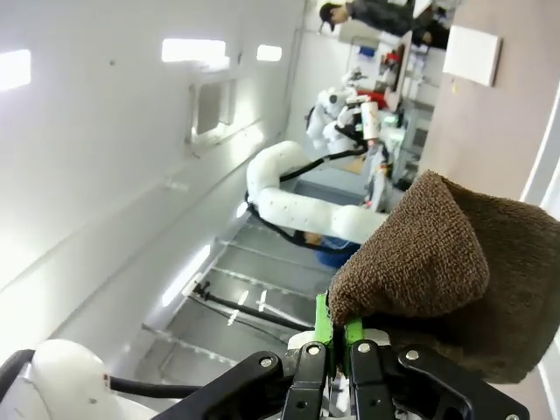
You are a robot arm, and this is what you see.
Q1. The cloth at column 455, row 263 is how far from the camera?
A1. Somewhere near 0.10 m.

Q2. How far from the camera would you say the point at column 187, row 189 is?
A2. Roughly 3.04 m.

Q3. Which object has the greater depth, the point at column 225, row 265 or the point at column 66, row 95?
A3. I think the point at column 225, row 265.

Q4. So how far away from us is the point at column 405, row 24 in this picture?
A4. Roughly 1.78 m.

